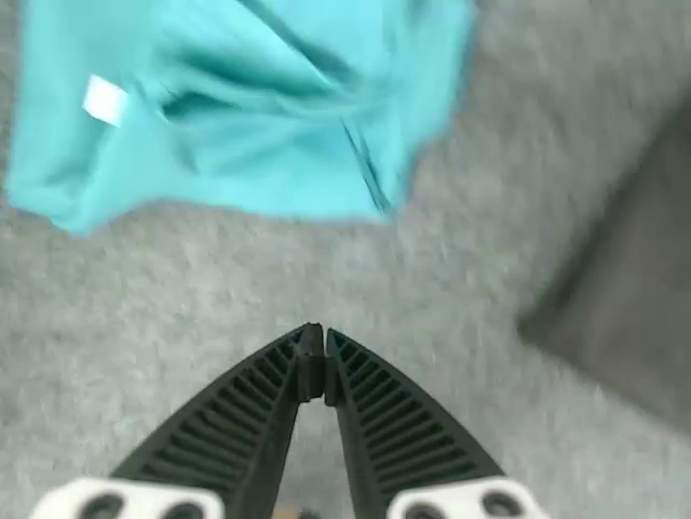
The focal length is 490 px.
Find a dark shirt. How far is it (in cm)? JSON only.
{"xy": [626, 313], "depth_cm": 22.9}
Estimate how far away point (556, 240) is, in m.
0.241
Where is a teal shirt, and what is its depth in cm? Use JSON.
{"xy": [238, 108], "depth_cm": 19.5}
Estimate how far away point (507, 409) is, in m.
0.263
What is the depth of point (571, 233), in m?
0.240
